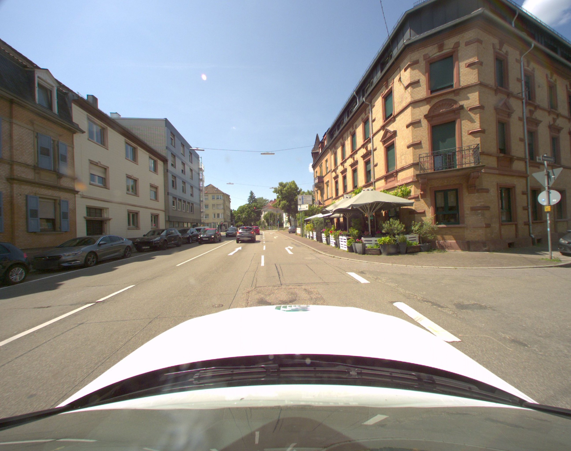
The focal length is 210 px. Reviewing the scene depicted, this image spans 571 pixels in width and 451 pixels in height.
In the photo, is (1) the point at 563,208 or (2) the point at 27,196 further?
(1) the point at 563,208

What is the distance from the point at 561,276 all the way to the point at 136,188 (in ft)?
86.8

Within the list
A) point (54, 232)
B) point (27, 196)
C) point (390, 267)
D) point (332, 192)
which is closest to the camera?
point (390, 267)

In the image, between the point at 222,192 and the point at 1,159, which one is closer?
the point at 1,159

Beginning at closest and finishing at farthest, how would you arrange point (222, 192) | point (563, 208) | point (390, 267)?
point (390, 267)
point (563, 208)
point (222, 192)

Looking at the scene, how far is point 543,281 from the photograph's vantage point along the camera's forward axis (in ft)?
17.7

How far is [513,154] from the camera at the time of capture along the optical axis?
37.8 feet

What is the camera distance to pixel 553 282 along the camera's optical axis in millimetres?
5245

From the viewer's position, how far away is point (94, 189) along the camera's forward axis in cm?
1484

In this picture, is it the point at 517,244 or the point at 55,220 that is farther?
the point at 55,220

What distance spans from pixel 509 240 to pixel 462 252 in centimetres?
319

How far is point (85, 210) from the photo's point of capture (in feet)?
46.0

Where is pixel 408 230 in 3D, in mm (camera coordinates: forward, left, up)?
(11288, -6297, -330)

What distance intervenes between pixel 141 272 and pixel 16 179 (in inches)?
343

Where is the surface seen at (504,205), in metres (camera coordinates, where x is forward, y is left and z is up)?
(11.69, -11.74, 0.99)

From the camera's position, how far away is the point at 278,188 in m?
51.7

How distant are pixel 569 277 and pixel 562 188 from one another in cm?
1360

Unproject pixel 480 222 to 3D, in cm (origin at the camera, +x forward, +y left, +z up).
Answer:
(1035, -927, 11)

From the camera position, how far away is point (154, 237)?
15.9 metres

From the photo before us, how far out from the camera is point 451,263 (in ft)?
27.2

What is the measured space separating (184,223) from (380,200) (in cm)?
2897

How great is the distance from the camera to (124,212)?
18.0 metres

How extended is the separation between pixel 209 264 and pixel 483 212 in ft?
42.3
